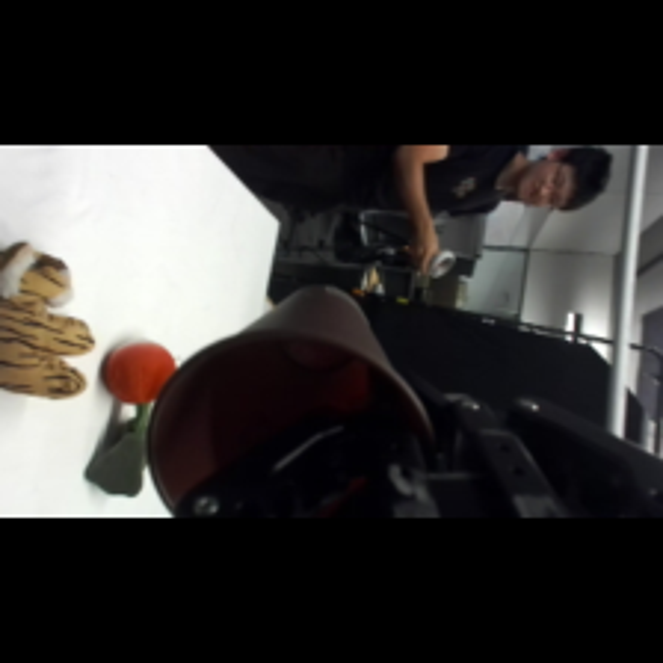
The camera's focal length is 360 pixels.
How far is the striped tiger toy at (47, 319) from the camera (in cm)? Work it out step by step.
Real span ≈ 12.2 cm
Endpoints: (47, 256), (47, 395)
Apparent span = 395 − 256 = 139 px
Distance = focal length × real span / apparent span = 360 × 12.2 / 139 = 31.6 cm
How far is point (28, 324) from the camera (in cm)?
30.0
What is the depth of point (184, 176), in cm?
51.6
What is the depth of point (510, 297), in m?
3.883
